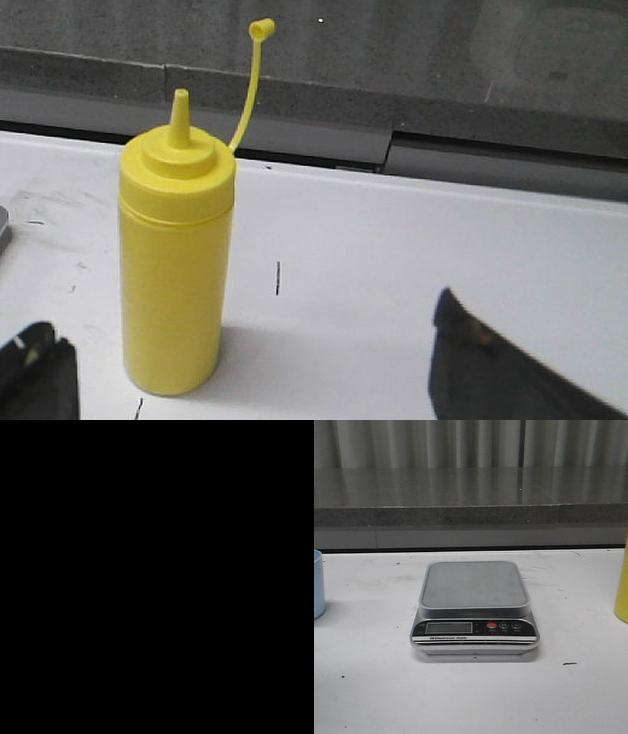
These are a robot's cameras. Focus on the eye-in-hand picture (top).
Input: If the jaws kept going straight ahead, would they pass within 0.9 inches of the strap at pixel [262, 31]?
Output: no
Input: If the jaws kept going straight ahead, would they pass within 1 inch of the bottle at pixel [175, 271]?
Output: no
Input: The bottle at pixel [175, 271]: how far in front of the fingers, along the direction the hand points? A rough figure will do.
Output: 7 inches
